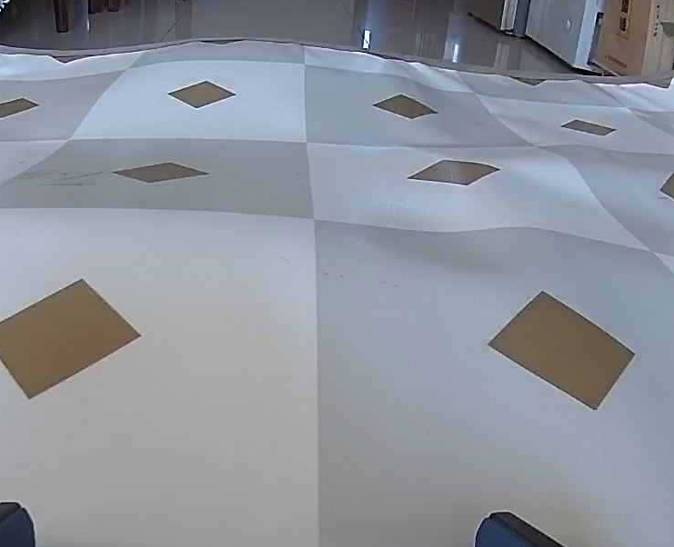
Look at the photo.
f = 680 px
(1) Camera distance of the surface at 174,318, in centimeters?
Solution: 21.6 centimeters or so.
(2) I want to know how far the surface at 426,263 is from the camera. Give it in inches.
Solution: Somewhere near 10.1 inches.
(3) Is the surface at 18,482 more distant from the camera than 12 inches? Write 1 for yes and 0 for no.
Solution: 0
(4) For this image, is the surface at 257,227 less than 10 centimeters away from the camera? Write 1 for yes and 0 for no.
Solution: 0
